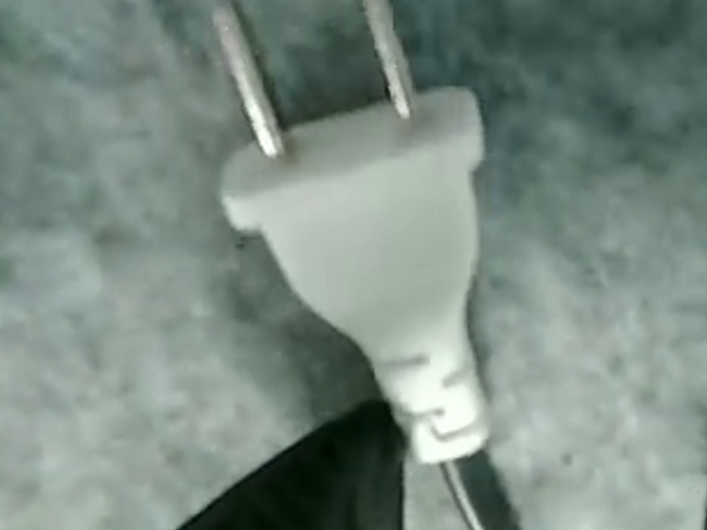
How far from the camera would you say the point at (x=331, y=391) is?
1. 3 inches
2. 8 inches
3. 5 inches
3.

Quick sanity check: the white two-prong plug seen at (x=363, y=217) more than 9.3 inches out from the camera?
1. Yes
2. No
2.

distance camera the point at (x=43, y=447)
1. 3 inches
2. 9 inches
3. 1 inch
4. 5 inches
4.

